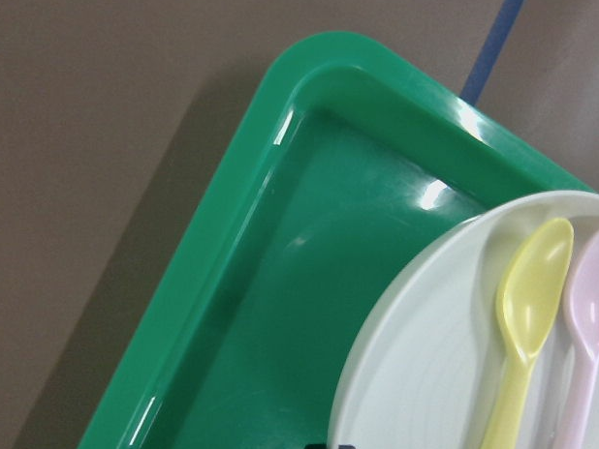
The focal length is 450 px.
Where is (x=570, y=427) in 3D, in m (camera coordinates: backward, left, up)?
(-0.185, -0.112, -0.084)

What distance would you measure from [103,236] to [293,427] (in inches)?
4.69

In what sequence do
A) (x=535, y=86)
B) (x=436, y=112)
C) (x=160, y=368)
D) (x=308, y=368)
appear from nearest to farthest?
(x=160, y=368)
(x=436, y=112)
(x=308, y=368)
(x=535, y=86)

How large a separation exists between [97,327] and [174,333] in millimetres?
44

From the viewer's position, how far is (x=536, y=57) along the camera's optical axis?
24.3 cm

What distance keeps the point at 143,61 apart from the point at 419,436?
183mm

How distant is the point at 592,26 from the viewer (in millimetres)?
255

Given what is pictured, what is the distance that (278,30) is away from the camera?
200mm

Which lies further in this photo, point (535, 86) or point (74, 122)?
point (535, 86)

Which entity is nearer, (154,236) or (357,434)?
(357,434)

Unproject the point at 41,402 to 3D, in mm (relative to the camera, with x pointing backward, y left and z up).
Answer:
(-178, 103, -71)

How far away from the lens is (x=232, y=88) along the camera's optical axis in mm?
195

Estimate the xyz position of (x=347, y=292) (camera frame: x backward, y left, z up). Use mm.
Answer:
(-210, -22, -32)

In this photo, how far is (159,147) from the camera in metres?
0.187

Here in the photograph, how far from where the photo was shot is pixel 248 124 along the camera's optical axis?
0.165m

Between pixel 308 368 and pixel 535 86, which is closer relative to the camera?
pixel 308 368

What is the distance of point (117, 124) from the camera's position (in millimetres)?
183

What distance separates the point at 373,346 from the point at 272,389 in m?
0.066

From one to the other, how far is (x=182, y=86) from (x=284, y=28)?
0.172 feet

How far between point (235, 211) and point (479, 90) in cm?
14.8

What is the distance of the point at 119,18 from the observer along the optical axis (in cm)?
18.1

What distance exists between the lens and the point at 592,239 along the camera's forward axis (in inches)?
7.10

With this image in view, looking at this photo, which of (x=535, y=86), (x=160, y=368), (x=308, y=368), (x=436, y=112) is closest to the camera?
(x=160, y=368)
